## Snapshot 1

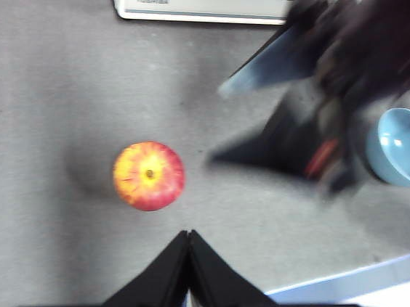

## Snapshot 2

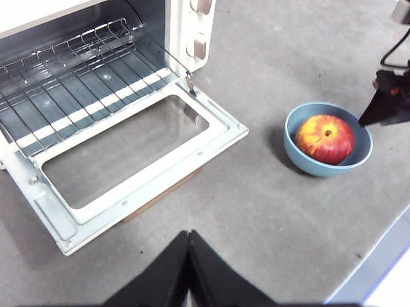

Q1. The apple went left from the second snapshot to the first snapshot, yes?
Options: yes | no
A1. yes

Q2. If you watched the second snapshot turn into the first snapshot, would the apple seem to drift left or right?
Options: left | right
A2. left

